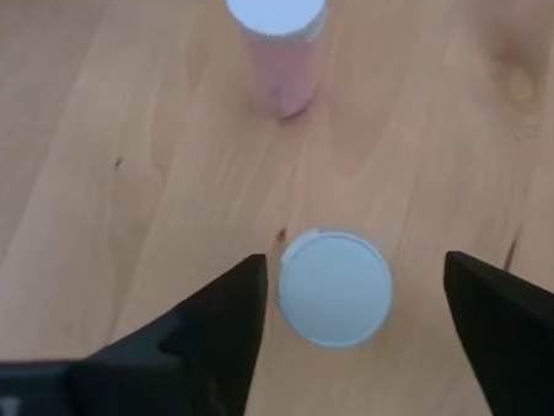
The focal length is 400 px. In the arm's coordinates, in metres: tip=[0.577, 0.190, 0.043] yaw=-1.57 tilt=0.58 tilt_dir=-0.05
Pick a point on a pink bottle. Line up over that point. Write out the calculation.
Pink bottle: at (279, 10)
Spot straight below the gripper: (361, 272)
Offset right in the image ≈ -0.022 m
Offset up in the image ≈ 0.060 m
Image right, in the arm's axes = (cos(yaw), sin(yaw)) = (cos(-1.57), sin(-1.57)) = (0.001, -1.000)
Image up, in the arm's axes = (-sin(yaw), cos(yaw)) = (1.000, 0.001)
Move = offset right · image right + offset up · image up = -0.022 · (0.001, -1.000) + 0.060 · (1.000, 0.001) = (0.060, 0.022) m
Target = tip + move = (0.577, 0.190) + (0.060, 0.022) = (0.637, 0.212) m
Length of the move = √(0.060² + 0.022²) = 0.064 m
Lined up before the move (within 0.02 m)? 0.064 ≥ 0.02, so no
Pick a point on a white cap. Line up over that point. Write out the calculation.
White cap: at (337, 281)
Spot straight below the gripper: (361, 272)
Offset right in the image ≈ -0.008 m
Offset up in the image ≈ -0.003 m
Image right, in the arm's axes = (cos(yaw), sin(yaw)) = (cos(-1.57), sin(-1.57)) = (0.001, -1.000)
Image up, in the arm's axes = (-sin(yaw), cos(yaw)) = (1.000, 0.001)
Move = offset right · image right + offset up · image up = -0.008 · (0.001, -1.000) + (-0.003) · (1.000, 0.001) = (-0.003, 0.008) m
Target = tip + move = (0.577, 0.190) + (-0.003, 0.008) = (0.574, 0.198) m
Length of the move = √((-0.003)² + 0.008²) = 0.009 m
Lined up before the move (within 0.02 m)? 0.009 < 0.02, so yes
